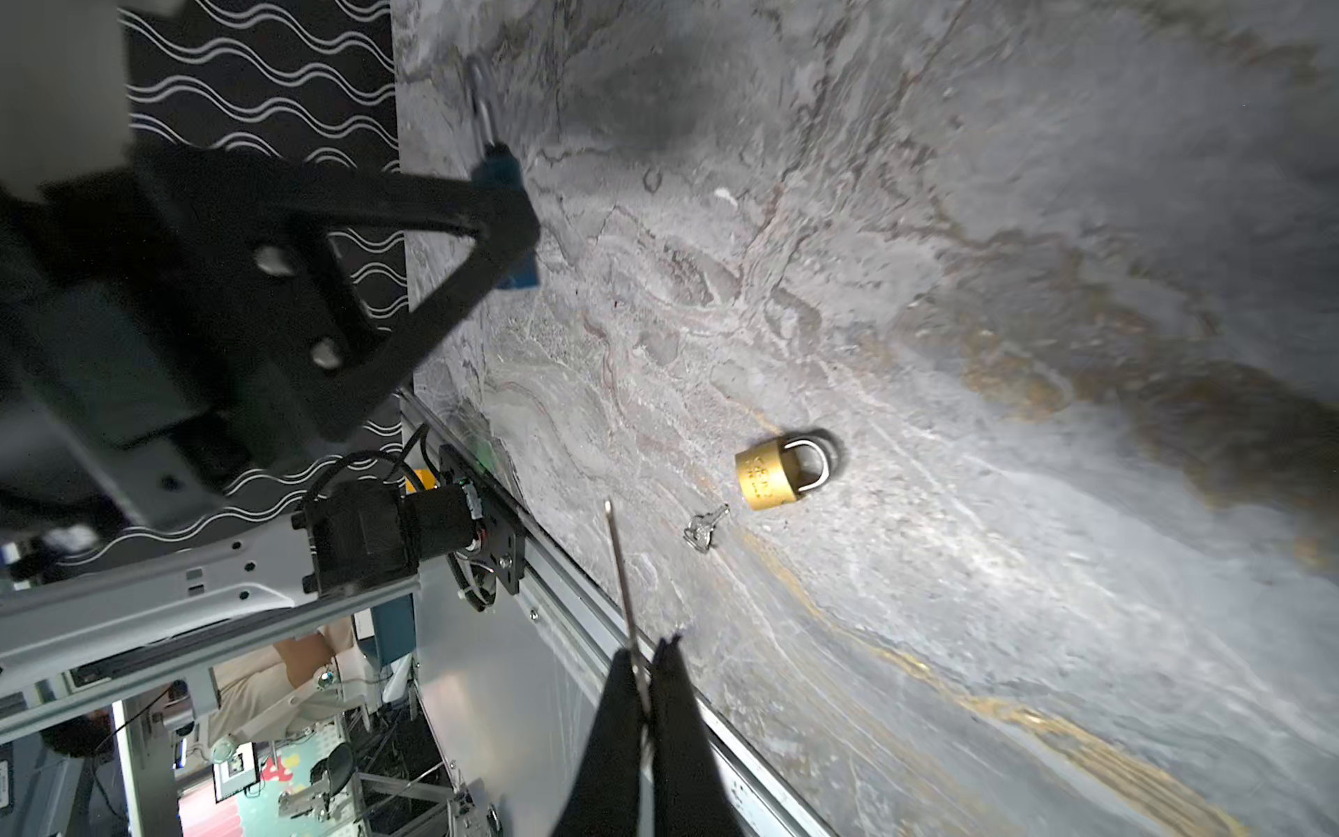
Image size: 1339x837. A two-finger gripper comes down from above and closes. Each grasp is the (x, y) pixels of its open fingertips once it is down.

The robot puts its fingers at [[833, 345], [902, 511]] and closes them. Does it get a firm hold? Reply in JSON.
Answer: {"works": false, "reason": "misses"}

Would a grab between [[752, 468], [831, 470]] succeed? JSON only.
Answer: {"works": false, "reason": "too_narrow"}

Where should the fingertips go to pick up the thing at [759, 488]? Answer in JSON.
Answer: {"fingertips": [[770, 412], [808, 526]]}

